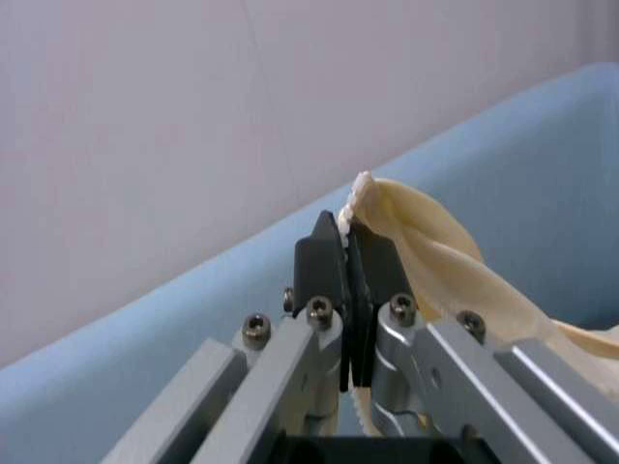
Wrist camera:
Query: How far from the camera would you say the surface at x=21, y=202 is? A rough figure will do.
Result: 570 millimetres
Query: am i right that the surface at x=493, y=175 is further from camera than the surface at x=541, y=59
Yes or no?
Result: no
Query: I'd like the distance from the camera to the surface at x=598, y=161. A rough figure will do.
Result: 586 millimetres
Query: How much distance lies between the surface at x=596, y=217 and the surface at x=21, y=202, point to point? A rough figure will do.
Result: 1082 millimetres
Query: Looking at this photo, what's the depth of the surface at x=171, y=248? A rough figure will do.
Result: 639 millimetres
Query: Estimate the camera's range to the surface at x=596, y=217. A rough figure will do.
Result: 600 millimetres
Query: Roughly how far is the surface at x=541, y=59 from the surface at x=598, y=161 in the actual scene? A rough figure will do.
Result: 222 millimetres
